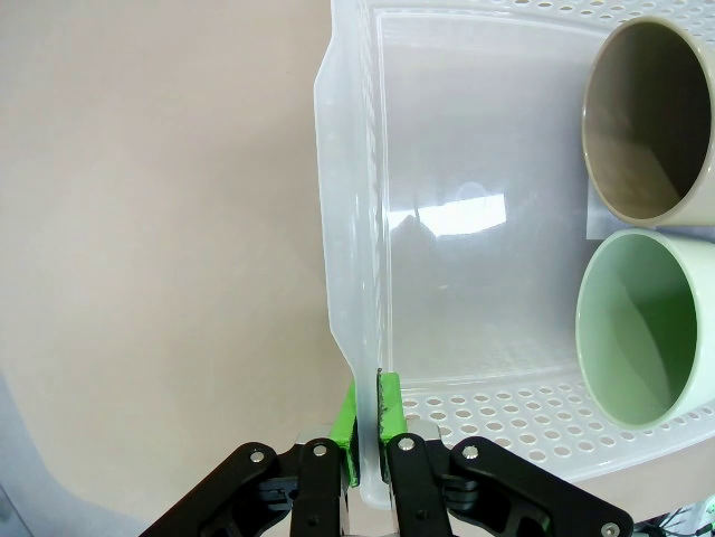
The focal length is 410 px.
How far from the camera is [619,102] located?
0.532ft

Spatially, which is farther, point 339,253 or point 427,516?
point 339,253

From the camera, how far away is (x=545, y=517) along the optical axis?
7.1cm

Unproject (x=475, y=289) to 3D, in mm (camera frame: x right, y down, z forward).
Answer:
(70, 7, 216)

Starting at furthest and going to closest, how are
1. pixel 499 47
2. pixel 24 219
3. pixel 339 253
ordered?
pixel 24 219 > pixel 499 47 > pixel 339 253

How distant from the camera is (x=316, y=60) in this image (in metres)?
0.195

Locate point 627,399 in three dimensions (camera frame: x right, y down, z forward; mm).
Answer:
(133, 58, 155)

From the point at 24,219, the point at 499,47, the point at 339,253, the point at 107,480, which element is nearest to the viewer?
the point at 339,253

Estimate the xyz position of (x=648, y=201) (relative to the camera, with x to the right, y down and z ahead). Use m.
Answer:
(0.146, -0.037, 0.157)

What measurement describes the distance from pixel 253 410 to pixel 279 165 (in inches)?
5.91

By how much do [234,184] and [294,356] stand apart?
0.104 m

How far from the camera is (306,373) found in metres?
0.236

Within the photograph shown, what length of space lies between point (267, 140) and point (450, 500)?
0.614ft

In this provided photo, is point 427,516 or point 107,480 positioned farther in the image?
point 107,480

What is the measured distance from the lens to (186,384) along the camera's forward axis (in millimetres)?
242

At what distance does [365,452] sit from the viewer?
0.119 metres

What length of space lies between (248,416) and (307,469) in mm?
168

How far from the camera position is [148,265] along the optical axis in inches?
8.81

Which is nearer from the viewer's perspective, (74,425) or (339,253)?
(339,253)

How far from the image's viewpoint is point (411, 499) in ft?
0.259

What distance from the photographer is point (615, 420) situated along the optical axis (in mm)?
153

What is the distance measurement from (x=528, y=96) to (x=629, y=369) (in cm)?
15.1
